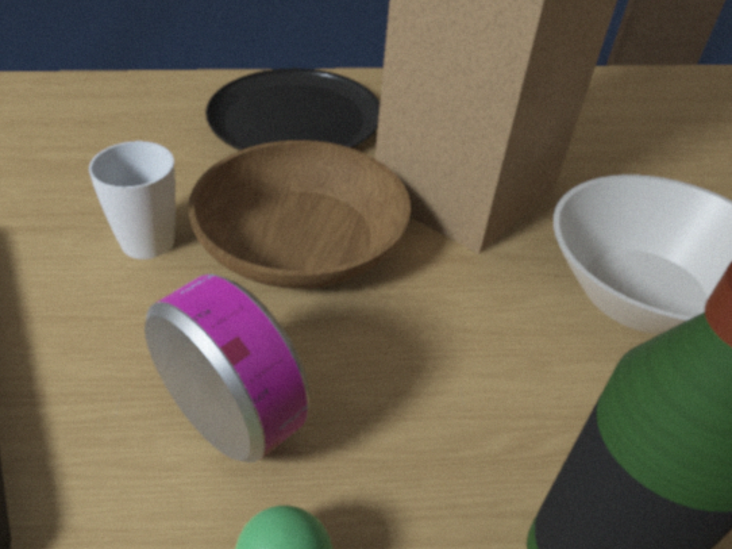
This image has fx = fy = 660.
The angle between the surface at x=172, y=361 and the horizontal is 90 degrees.
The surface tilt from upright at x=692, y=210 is 34 degrees.
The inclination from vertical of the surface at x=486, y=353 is 90 degrees.
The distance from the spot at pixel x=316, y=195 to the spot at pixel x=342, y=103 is 135 millimeters.
